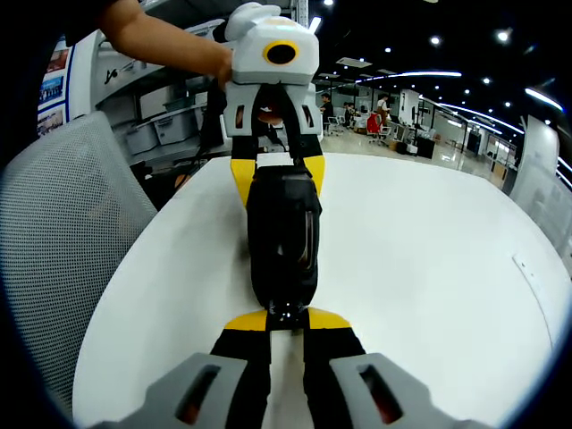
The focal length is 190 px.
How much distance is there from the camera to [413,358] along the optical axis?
86mm

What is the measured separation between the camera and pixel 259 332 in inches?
3.08

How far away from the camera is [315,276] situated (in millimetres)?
115

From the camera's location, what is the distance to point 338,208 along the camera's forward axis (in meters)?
0.248

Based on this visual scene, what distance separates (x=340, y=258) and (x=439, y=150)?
589.3 centimetres

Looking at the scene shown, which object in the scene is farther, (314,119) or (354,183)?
(354,183)

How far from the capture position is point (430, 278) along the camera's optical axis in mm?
144

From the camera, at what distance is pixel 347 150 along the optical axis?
318.6cm

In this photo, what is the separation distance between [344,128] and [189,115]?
15.842 ft

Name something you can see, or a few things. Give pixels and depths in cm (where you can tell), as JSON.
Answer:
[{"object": "mesh chair", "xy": [63, 232]}, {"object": "tape measure", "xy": [283, 232], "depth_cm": 10.7}, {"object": "small metal blade hook", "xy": [283, 313], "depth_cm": 10.9}]

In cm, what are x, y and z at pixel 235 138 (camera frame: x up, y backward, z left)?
(7.0, -14.5, 4.6)

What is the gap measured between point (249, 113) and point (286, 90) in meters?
0.042

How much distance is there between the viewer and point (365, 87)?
455.1cm

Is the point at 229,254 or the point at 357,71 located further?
the point at 357,71

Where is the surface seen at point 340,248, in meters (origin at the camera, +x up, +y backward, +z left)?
(-0.028, -0.185, -0.051)

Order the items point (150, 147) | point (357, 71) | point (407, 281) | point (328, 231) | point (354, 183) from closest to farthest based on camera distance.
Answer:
point (407, 281) → point (328, 231) → point (354, 183) → point (150, 147) → point (357, 71)

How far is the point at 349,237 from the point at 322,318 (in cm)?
12.3

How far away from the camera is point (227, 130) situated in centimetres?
14.3
